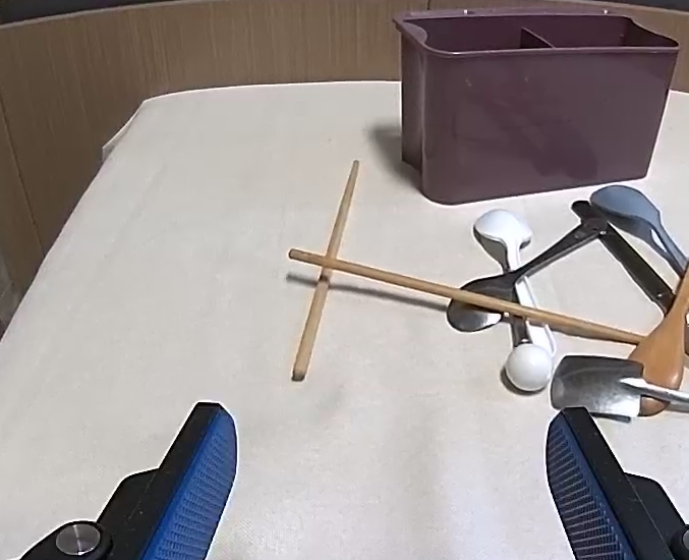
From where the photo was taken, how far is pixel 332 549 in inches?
8.48

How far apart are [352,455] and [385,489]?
0.85 inches

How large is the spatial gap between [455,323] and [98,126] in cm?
45.4

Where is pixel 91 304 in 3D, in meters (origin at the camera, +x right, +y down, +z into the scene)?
(-0.141, 0.015, 0.330)

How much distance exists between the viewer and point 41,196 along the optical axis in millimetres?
642

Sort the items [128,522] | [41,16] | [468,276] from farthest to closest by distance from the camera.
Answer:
[41,16], [468,276], [128,522]

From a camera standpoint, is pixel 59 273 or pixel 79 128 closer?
pixel 59 273

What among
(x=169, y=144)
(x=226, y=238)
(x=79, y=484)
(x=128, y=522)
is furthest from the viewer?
(x=169, y=144)

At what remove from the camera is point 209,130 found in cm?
49.9

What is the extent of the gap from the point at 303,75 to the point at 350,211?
22.9cm

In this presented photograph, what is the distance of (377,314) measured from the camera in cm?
31.9

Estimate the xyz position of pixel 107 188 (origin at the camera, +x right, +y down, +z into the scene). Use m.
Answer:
(-0.173, -0.064, 0.430)

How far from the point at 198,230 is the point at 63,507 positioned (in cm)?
20.2

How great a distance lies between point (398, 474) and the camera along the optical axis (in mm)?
242

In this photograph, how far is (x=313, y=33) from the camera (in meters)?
0.542

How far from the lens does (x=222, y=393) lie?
0.914 ft

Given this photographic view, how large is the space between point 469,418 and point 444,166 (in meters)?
0.179

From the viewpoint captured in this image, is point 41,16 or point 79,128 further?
point 79,128

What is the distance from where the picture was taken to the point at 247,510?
230 mm

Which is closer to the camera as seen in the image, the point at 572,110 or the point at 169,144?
the point at 572,110

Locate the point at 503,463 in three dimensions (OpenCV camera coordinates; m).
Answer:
(0.064, 0.076, 0.243)

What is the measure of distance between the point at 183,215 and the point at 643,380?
0.956 feet

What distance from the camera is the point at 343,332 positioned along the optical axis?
12.17 inches
